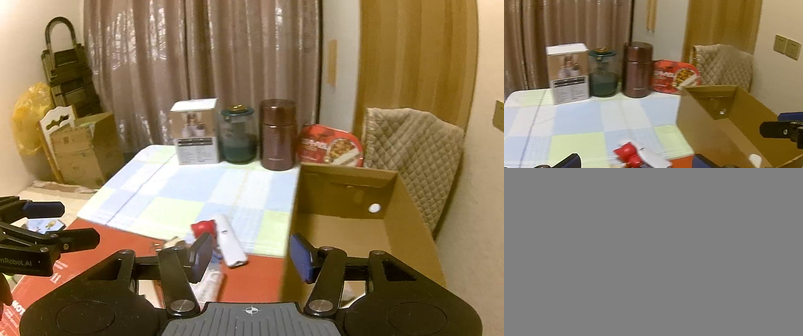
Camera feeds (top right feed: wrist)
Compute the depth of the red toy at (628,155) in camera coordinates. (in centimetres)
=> 41.6
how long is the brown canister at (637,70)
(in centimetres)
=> 20.5
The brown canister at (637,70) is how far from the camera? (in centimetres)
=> 66.3
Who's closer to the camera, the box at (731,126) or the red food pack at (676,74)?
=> box
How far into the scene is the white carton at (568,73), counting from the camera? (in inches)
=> 23.2
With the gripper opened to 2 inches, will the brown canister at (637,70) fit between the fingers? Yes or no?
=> No
